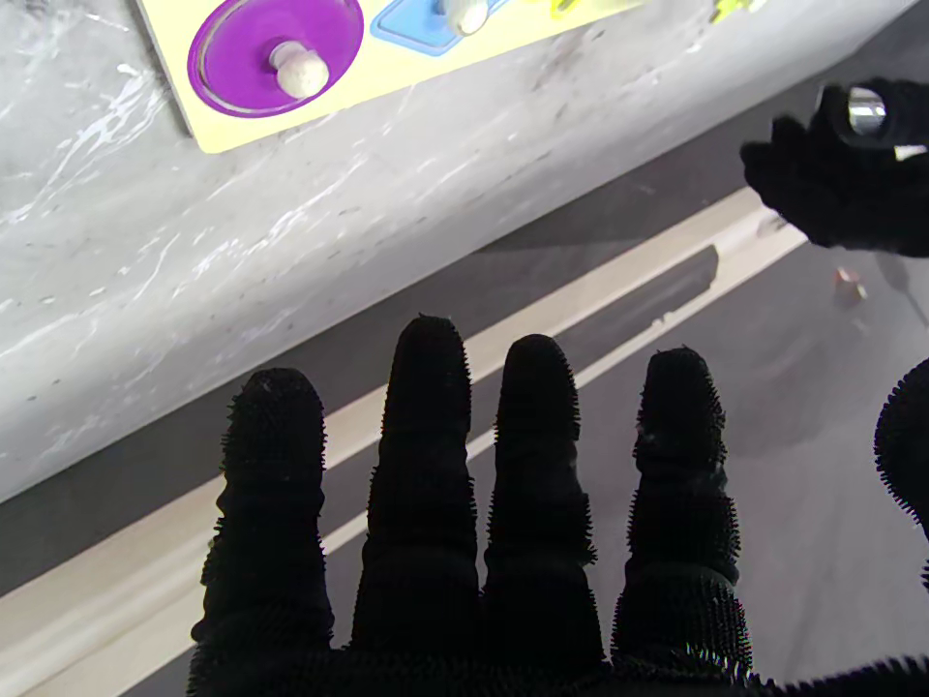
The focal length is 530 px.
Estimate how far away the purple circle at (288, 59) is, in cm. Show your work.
Actual span ≈ 4.6 cm
Endpoints: (189, 59), (354, 59)
Span in pixels = 354 - 189 = 165 px
Distance = focal length × actual span / span in pixels = 530 × 4.6 / 165 = 14.8 cm
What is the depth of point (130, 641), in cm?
37.4
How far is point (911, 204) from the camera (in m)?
0.224
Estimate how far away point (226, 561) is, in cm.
8.8
